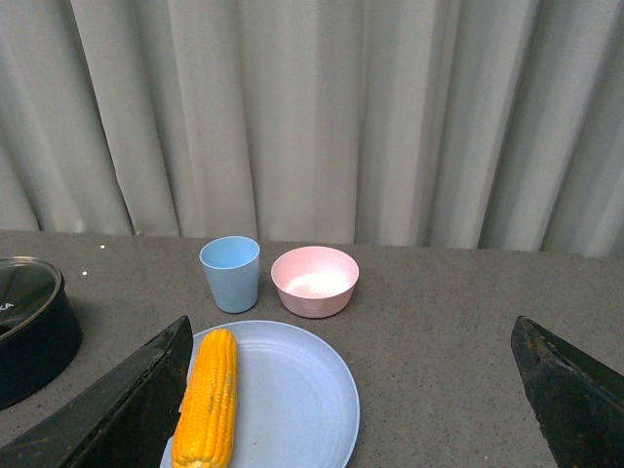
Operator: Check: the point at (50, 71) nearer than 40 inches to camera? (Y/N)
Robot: Y.
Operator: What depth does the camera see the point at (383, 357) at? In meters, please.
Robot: 0.459 meters.
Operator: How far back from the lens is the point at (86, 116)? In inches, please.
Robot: 23.4 inches.
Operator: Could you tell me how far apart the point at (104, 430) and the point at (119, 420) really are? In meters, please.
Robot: 0.004 meters.
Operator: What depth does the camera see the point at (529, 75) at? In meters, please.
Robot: 0.561 meters.
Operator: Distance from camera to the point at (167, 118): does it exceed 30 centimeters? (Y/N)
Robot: Y.
